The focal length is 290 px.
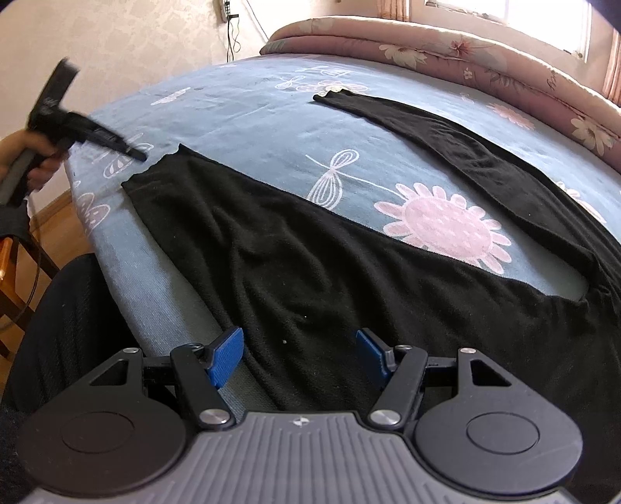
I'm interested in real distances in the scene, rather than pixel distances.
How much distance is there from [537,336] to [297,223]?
23.4 cm

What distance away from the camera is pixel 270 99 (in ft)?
1.72

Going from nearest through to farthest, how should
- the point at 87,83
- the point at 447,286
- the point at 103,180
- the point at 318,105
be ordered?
the point at 447,286 → the point at 103,180 → the point at 318,105 → the point at 87,83

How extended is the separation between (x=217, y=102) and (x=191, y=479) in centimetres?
66.5

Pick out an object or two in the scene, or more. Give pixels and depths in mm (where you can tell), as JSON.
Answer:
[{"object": "blue flowered bed sheet", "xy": [248, 104], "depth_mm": 514}, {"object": "rolled pink flowered quilt", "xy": [446, 50], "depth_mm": 687}, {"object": "cable", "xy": [232, 23]}, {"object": "wooden chair", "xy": [11, 267]}]

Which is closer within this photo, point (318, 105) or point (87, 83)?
point (318, 105)

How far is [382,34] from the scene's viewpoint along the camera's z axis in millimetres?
797

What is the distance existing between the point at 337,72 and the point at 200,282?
0.75m

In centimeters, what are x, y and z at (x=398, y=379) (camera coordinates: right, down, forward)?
(2.7, 3.2, 7.5)

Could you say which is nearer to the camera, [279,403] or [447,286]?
[279,403]

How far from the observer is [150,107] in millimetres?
616

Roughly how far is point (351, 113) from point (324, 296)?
38.4cm

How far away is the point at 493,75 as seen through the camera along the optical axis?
625 millimetres

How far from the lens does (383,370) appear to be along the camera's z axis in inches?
3.61

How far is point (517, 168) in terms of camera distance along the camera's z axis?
0.34 metres

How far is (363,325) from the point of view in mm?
193

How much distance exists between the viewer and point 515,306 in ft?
0.62

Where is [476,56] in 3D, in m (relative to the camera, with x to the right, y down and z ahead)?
(0.568, -0.688, 0.624)
